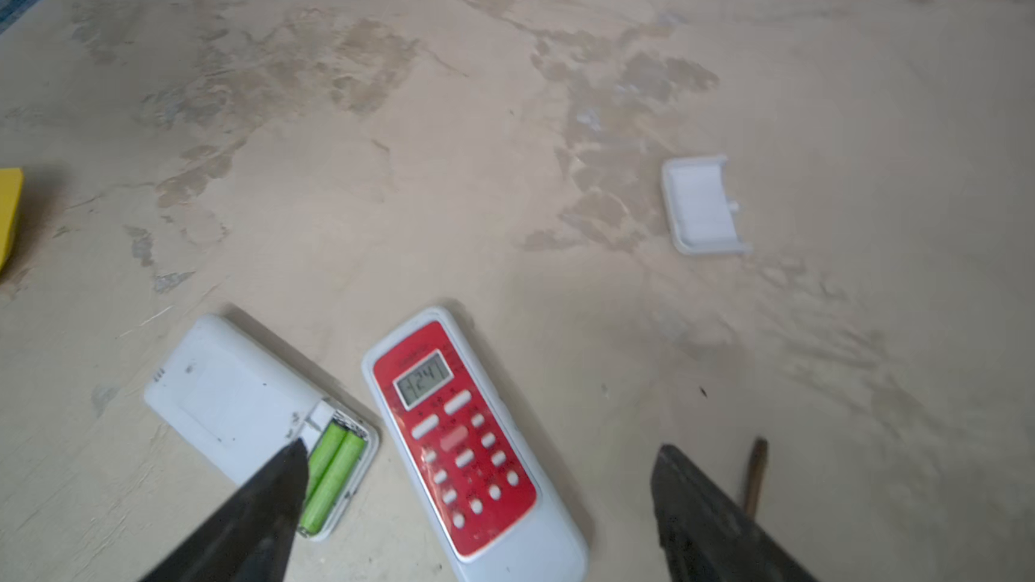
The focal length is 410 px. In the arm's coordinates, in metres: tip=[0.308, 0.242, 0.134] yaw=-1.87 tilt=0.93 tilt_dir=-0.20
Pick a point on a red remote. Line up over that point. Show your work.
Red remote: at (457, 436)
Where the gripper would land: (506, 466)
Gap right in the image ≈ -0.023 m
Gap up in the image ≈ 0.012 m
Image right, in the arm's axes = (cos(yaw), sin(yaw)) = (cos(-1.87), sin(-1.87)) = (-0.295, -0.956)
Image up, in the arm's axes = (-sin(yaw), cos(yaw)) = (0.956, -0.295)
Move = gap right × image right + gap up × image up = -0.023 × (-0.295, -0.956) + 0.012 × (0.956, -0.295) = (0.018, 0.018) m
Target = tip + move = (0.308, 0.242) + (0.018, 0.018) = (0.326, 0.260) m
Length of the move = √(0.018² + 0.018²) = 0.025 m
Already lined up (within 0.02 m)? 0.025 ≥ 0.02, so no
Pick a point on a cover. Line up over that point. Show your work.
Cover: at (703, 206)
Where the gripper would land: (506, 466)
Gap right in the image ≈ 0.118 m
Gap up in the image ≈ 0.123 m
Image right, in the arm's axes = (cos(yaw), sin(yaw)) = (cos(-1.87), sin(-1.87)) = (-0.295, -0.956)
Image up, in the arm's axes = (-sin(yaw), cos(yaw)) = (0.956, -0.295)
Move = gap right × image right + gap up × image up = 0.118 × (-0.295, -0.956) + 0.123 × (0.956, -0.295) = (0.083, -0.149) m
Target = tip + move = (0.308, 0.242) + (0.083, -0.149) = (0.391, 0.093) m
Length of the move = √(0.083² + (-0.149)²) = 0.171 m
Already lined up (within 0.02 m)? 0.171 ≥ 0.02, so no
